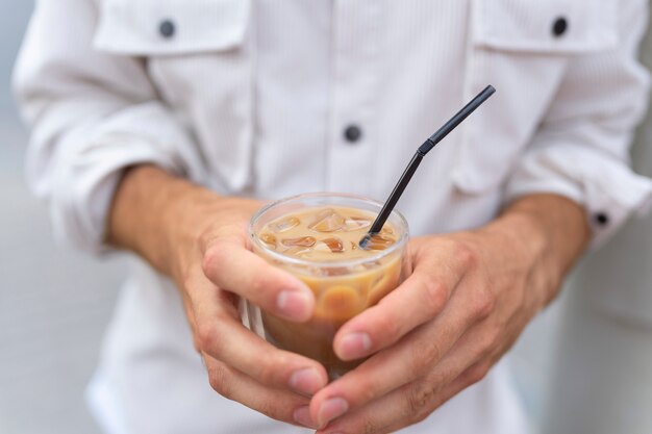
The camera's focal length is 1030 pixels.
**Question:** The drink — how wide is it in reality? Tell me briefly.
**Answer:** Around 8.6 centimetres, I'd say.

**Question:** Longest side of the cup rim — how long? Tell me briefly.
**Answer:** Probably 8.1 centimetres.

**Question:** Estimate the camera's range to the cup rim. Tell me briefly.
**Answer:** Roughly 50.9 centimetres.

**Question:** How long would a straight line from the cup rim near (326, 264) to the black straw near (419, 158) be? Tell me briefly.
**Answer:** Close to 7.6 centimetres.

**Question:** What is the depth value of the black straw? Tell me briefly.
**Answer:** The camera is 53.3 centimetres from the black straw.

